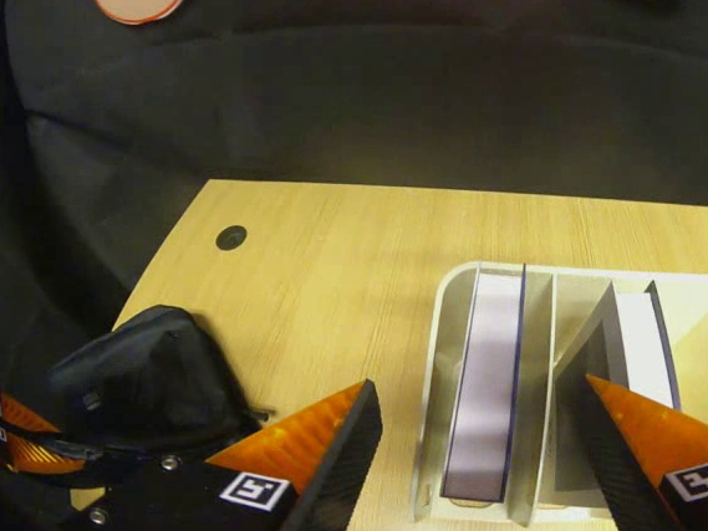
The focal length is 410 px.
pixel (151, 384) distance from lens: 42 cm
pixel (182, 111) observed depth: 56 cm
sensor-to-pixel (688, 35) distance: 22 cm
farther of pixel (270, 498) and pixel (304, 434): pixel (304, 434)
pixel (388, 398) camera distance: 40 cm
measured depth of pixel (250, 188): 72 cm
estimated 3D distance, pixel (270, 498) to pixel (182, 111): 65 cm
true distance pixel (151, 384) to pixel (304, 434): 39 cm
